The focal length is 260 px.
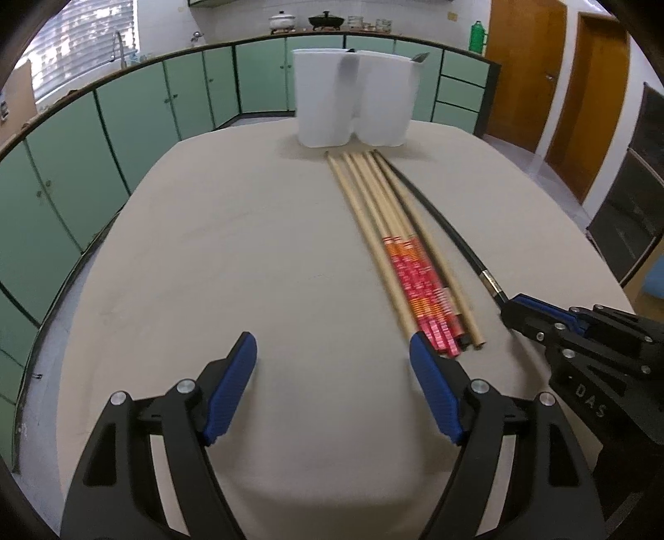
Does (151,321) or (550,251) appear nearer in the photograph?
(151,321)

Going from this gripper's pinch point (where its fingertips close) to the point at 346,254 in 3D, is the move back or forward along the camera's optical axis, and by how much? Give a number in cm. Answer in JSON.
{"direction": "forward", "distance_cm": 3.6}

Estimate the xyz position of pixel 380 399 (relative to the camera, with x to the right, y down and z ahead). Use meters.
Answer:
(0.022, 0.061, 0.109)

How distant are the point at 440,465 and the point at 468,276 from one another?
0.12 meters

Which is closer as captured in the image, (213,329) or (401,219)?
(213,329)

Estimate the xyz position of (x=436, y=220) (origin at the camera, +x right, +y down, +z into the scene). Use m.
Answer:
(0.084, -0.042, 0.194)

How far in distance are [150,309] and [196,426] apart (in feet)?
0.37

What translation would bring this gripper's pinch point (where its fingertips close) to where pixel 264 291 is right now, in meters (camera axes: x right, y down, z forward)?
(-0.041, -0.023, 0.017)

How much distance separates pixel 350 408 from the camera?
10.7cm

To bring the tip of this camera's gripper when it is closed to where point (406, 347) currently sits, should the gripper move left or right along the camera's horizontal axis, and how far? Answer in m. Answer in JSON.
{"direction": "right", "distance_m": 0.039}

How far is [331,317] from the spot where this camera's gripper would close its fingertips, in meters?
0.01

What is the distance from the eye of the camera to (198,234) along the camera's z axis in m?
0.18

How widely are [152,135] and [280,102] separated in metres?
1.16

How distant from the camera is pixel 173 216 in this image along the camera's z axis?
19.5cm

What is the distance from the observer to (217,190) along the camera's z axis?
0.715 feet

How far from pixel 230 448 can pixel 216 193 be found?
208mm

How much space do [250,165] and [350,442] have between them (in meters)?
0.26

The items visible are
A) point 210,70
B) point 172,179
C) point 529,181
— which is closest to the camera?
point 172,179

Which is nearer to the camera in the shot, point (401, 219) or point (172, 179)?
point (401, 219)

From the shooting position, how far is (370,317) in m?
0.14

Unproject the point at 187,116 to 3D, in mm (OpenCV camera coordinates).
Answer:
(-952, -1013, 1225)

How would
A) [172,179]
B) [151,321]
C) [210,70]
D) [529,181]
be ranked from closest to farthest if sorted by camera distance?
[151,321] → [172,179] → [529,181] → [210,70]

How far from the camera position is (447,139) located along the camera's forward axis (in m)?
0.33

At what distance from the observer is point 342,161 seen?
0.25 meters

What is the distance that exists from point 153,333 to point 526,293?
25.5cm

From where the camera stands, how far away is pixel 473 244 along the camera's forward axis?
17.8 centimetres

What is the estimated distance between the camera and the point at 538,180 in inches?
56.60
